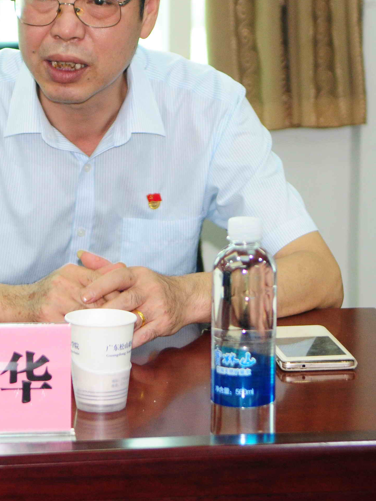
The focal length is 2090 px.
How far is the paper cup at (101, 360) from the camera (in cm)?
211.0
